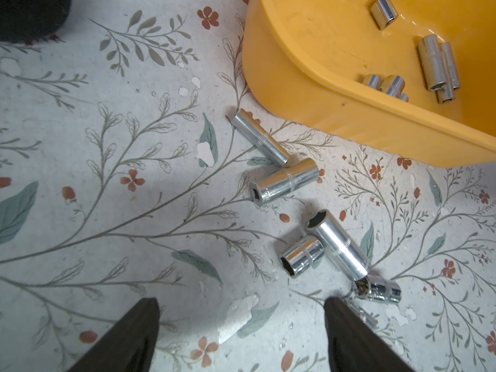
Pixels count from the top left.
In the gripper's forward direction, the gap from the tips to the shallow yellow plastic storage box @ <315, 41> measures 14.8 cm.
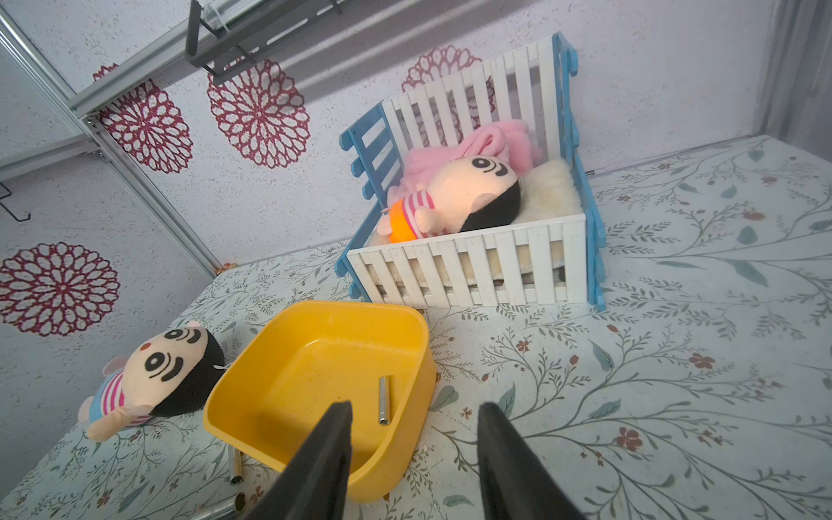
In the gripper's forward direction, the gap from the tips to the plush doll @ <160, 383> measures 19.5 cm.
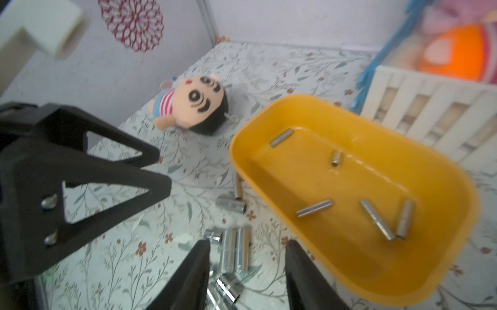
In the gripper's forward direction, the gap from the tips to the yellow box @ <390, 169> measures 13.4 cm.
